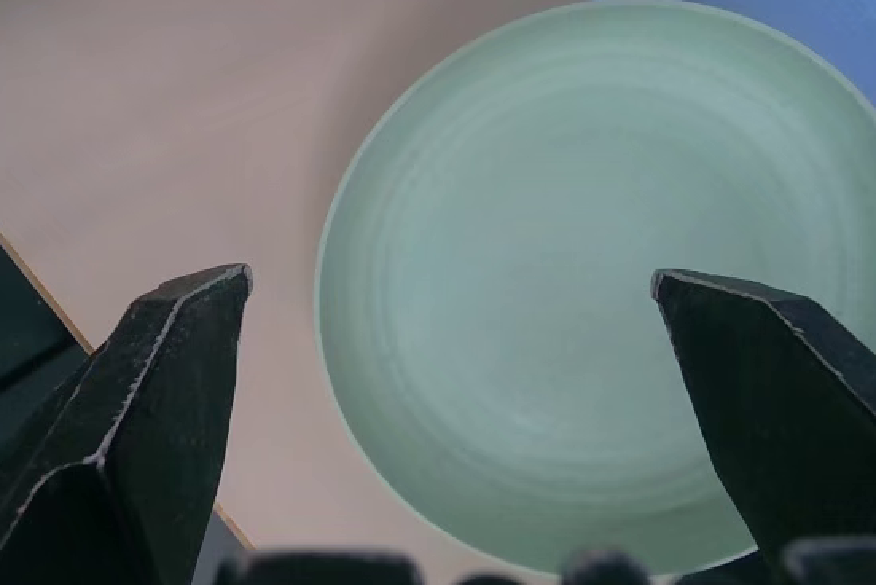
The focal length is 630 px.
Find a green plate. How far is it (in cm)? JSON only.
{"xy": [620, 284], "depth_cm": 23.6}
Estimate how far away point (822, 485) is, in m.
0.068
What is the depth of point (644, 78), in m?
0.212
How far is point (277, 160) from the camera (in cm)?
22.5
